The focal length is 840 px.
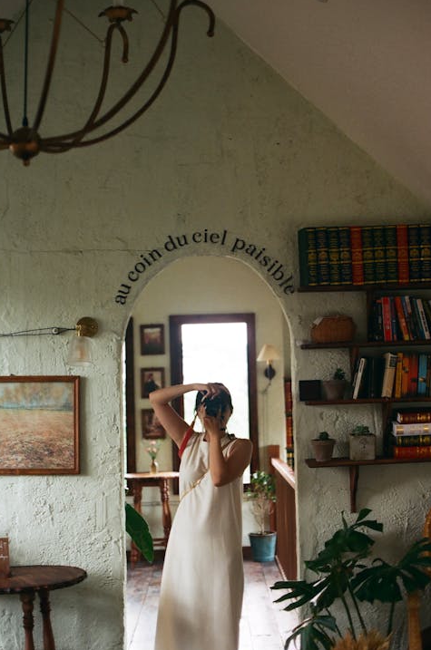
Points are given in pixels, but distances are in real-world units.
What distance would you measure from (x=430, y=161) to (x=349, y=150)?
0.76 meters

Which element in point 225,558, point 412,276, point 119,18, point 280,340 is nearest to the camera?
point 119,18

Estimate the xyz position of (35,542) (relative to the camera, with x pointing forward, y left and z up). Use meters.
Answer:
(4.86, 1.04, -1.26)

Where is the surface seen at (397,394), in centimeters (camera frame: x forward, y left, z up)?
(481, -105, -40)

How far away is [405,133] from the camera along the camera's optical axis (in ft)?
14.0

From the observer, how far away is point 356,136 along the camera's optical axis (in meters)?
4.92

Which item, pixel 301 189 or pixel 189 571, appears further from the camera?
pixel 301 189

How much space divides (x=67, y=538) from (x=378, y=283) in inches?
91.9

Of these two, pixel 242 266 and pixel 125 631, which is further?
pixel 242 266

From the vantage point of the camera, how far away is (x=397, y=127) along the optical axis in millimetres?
4266

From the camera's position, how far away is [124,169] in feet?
16.4

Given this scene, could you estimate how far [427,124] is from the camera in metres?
3.97

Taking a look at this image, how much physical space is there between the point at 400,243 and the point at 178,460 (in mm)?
4603

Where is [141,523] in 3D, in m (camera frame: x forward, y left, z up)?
(5.52, 0.49, -1.31)

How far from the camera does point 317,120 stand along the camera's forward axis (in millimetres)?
5039

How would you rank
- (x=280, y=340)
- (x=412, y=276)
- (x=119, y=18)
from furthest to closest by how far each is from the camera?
(x=280, y=340) > (x=412, y=276) > (x=119, y=18)

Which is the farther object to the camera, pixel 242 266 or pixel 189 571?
pixel 242 266

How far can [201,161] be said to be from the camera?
500 cm

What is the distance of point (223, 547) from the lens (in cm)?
411

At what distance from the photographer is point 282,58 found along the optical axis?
472cm

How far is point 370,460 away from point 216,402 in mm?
1075

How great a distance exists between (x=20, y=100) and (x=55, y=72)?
0.90ft

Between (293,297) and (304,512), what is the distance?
50.0 inches
